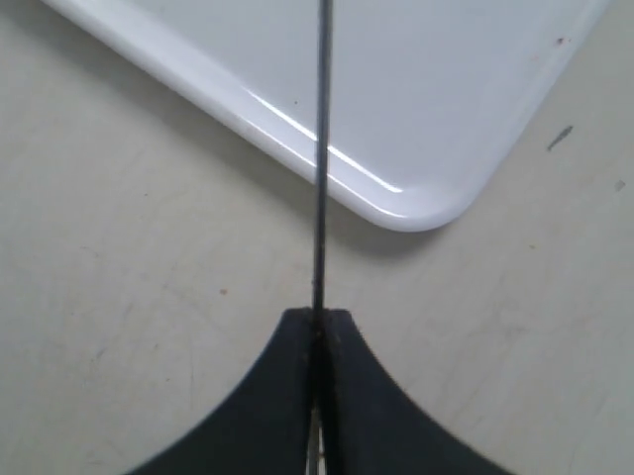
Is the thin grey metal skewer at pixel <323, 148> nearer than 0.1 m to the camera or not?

No

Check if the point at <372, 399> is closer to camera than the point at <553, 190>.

Yes

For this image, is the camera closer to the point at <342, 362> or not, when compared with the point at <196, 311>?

Yes

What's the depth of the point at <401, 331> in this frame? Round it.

0.20 m

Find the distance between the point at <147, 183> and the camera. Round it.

0.19 m

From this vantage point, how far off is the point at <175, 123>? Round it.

0.19 m

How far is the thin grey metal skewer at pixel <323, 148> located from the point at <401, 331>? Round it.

0.08 m

